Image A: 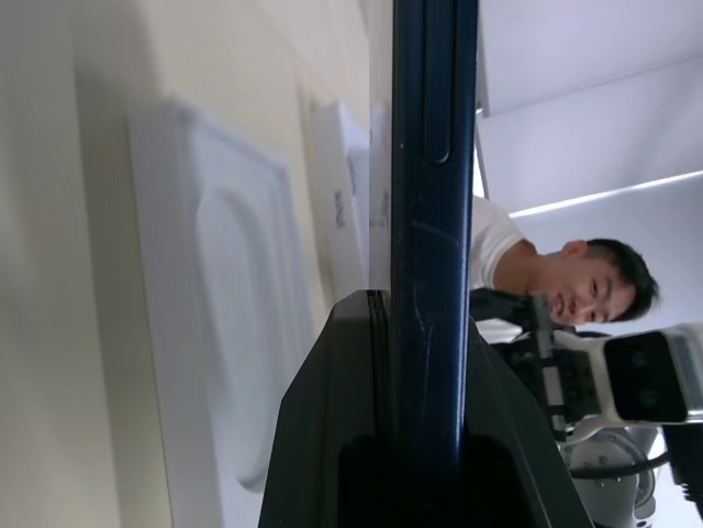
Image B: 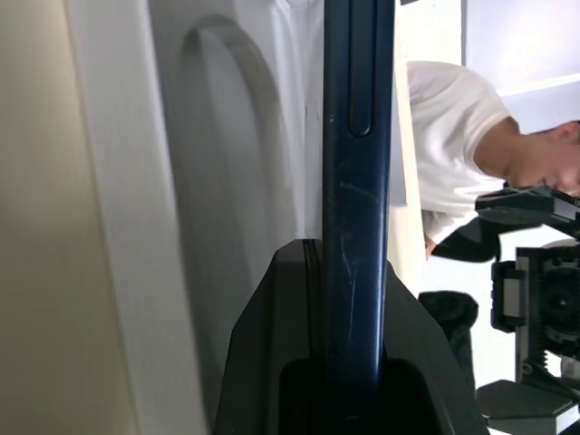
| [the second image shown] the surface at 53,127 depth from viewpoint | 6.8 cm. |
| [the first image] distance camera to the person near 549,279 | 89.1 cm. |
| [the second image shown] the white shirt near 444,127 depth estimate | 82.1 cm. |
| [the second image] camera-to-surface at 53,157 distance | 6.8 cm. |
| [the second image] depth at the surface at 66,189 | 7.0 cm. |
